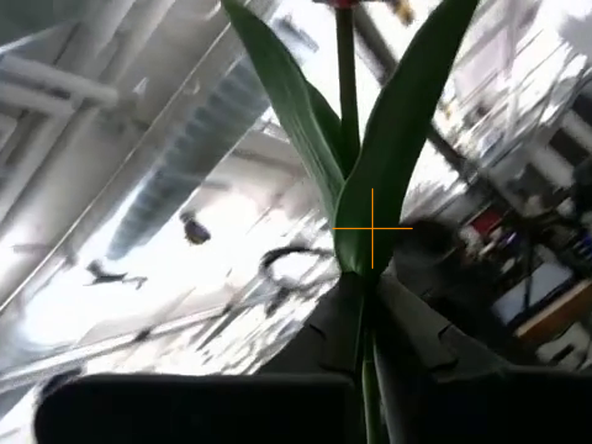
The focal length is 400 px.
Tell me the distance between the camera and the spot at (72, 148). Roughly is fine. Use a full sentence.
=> The range from the camera to the spot at (72, 148) is 2.5 m.
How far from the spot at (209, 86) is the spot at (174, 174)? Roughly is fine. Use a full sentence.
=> The distance from the spot at (174, 174) to the spot at (209, 86) is 0.7 m.
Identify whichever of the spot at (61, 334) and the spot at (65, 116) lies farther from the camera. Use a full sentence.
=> In terms of distance to the camera, between the spot at (61, 334) and the spot at (65, 116) the larger belongs to the spot at (61, 334).
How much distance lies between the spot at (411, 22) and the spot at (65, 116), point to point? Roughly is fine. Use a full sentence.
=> The estimated distance from the spot at (65, 116) to the spot at (411, 22) is 2.4 m.
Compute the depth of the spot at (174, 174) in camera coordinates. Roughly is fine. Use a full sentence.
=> The camera is separated from the spot at (174, 174) by 2.7 m.
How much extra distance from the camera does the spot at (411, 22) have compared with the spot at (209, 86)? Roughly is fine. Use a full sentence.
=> The spot at (411, 22) is farther from the camera than the spot at (209, 86) by 0.6 m.
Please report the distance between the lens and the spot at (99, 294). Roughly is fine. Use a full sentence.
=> Judging by eye, the spot at (99, 294) is 3.3 m from the camera.
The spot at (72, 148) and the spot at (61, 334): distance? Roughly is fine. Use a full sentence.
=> The 3D distance between the spot at (72, 148) and the spot at (61, 334) comes to 1.7 m.
